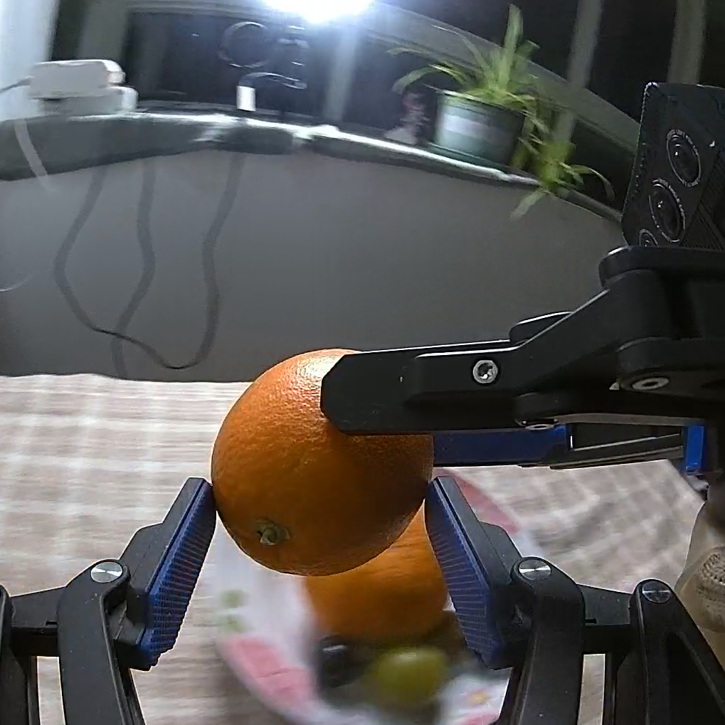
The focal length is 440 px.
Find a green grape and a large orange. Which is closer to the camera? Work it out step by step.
Green grape: at (406, 677), depth ≈ 14.0 cm
Large orange: at (307, 497), depth ≈ 10.1 cm
Compare the depths: 10.1 < 14.0
Answer: large orange
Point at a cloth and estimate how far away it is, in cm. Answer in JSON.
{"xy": [50, 456], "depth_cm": 24.9}
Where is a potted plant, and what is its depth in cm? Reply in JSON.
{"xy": [489, 119], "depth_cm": 57.6}
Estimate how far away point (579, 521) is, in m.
0.283
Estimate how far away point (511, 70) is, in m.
0.556
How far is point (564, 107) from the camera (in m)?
1.251
